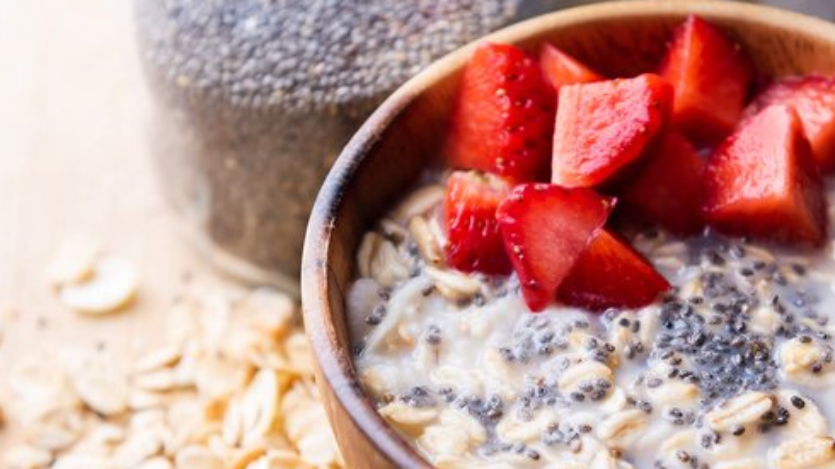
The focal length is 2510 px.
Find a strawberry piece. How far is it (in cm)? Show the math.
Location: (765, 181)
Edge pixels: (754, 115), (776, 237)
Size in the image = sqrt((776 - 754)^2 + (237 - 115)^2) = 124 px
Real size: about 2.2 cm
Depth = focal length * real size / size in the image = 2510 * 2.2 / 124 = 44.5 cm
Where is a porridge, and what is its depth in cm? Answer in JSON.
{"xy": [685, 355], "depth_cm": 41.8}
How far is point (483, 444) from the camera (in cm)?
40.8
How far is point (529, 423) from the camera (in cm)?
41.0
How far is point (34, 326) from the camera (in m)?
0.496
